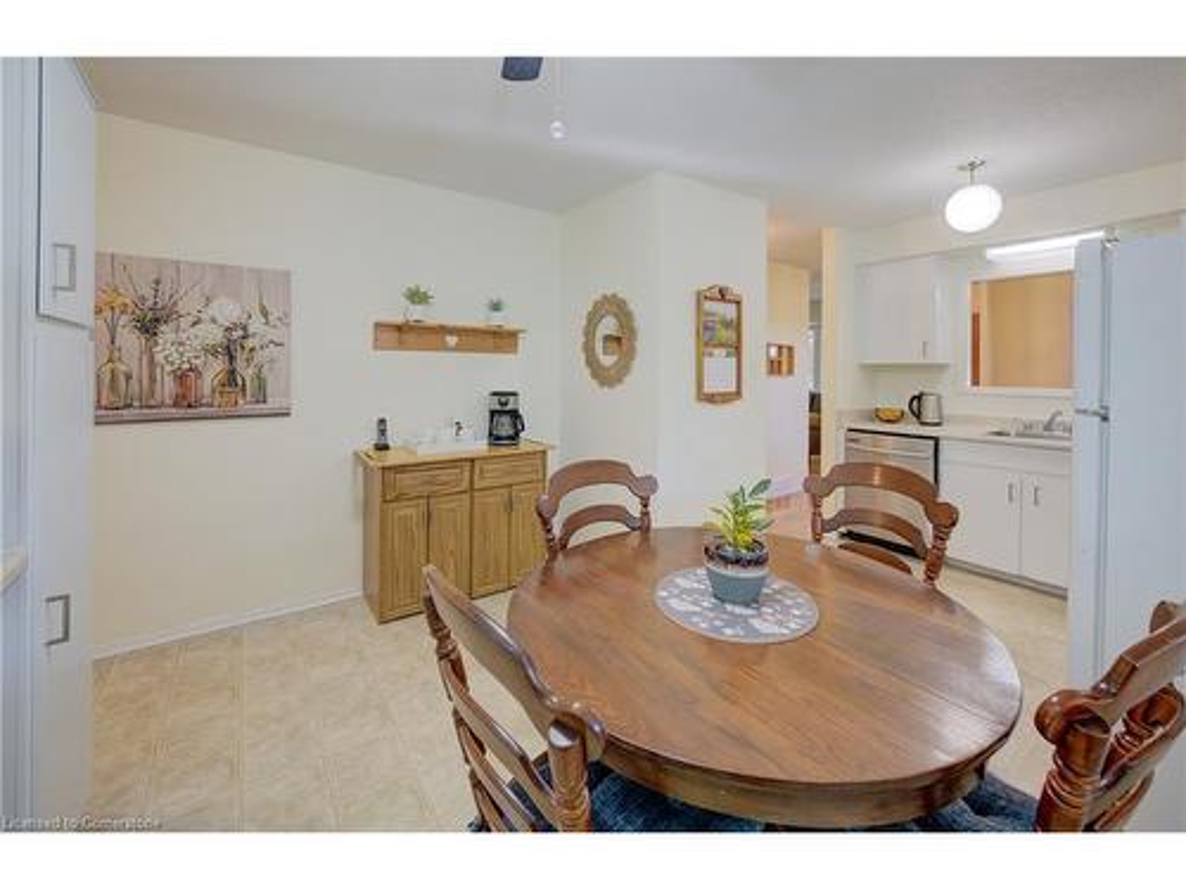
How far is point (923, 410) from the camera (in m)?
4.184
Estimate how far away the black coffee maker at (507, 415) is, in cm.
354.1
